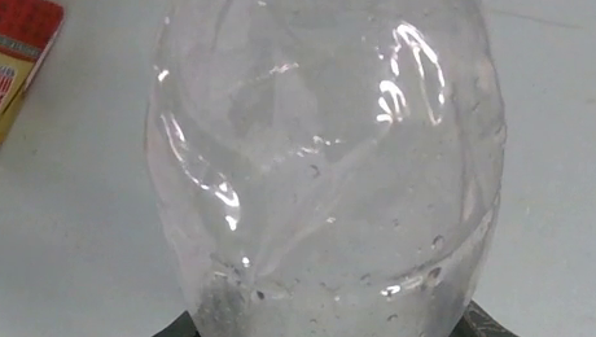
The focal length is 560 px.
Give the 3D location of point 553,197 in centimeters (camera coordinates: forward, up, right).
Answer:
(28.1, -1.5, 13.4)

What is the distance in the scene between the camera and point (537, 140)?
0.288 meters

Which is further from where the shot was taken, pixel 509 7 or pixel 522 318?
pixel 509 7

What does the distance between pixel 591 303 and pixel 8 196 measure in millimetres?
418

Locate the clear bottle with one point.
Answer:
(329, 211)

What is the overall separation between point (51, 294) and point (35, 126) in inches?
5.06

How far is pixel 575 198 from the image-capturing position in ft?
0.906

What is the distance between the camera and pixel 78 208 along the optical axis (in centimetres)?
41.9

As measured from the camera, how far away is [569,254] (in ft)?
0.897

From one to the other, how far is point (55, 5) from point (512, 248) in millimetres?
351

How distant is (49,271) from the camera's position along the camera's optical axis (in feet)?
1.389

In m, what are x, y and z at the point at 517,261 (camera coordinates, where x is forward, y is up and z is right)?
(0.284, -0.049, 0.117)

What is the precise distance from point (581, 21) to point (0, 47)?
0.368 metres

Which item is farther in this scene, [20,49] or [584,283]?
[20,49]

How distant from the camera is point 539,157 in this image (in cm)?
28.7

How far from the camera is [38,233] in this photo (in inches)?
17.05

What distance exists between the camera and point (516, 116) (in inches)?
11.62

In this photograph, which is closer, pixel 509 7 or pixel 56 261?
pixel 509 7
